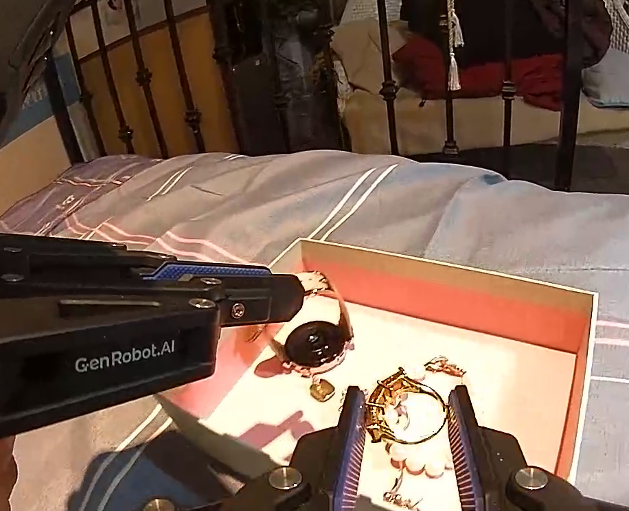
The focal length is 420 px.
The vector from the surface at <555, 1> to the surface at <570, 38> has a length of 35.0 in.
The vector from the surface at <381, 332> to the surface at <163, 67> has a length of 34.0 in.
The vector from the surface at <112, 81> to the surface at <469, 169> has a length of 35.7 in.
